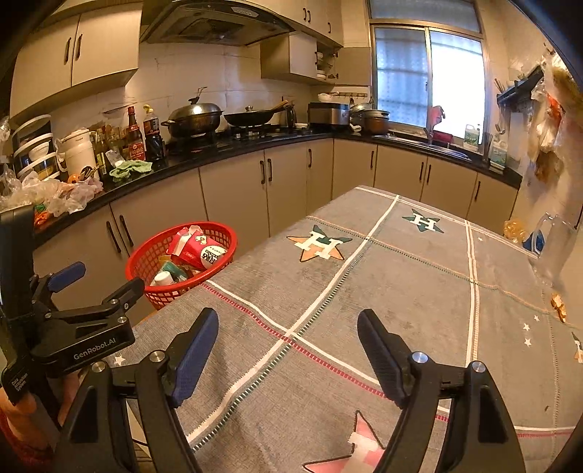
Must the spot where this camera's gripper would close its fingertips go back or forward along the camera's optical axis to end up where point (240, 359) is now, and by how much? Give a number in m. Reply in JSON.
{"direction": "forward", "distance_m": 0.069}

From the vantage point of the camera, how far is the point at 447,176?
44.38 inches

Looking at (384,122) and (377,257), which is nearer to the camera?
(377,257)

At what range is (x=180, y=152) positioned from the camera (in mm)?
915

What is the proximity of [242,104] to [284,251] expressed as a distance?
1556mm

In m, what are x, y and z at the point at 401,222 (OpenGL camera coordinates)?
(0.243, 0.060, -0.431)

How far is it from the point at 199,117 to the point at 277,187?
23.39 inches

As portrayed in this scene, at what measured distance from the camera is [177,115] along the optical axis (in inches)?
33.61

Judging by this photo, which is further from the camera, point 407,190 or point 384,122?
point 384,122

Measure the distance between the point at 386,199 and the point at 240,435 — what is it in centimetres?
57.3

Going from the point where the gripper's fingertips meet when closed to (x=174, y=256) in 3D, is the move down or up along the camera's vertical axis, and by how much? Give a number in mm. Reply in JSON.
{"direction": "up", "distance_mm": 27}

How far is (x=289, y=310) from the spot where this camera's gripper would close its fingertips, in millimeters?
129

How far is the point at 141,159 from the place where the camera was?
73.7 centimetres

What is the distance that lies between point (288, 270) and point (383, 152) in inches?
56.29

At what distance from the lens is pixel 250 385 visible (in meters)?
0.177

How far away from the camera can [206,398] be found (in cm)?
16.1

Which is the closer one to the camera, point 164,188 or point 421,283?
point 421,283

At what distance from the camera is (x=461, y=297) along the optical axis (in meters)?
0.251

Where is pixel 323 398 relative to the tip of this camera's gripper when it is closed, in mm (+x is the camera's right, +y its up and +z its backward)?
(31, -95, -37)

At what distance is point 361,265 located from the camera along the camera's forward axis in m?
0.317

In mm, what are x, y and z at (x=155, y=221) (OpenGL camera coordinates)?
(-508, 114, -745)

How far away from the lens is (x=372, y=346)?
93 millimetres

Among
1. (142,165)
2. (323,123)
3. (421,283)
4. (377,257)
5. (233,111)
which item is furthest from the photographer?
(323,123)

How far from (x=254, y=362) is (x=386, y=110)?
7.599 feet

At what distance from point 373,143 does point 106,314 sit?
166.6 centimetres

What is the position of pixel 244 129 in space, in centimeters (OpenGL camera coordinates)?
(-27.4, 78.1, -126.1)

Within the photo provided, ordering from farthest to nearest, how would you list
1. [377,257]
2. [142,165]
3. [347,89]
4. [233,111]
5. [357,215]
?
[347,89], [233,111], [142,165], [357,215], [377,257]
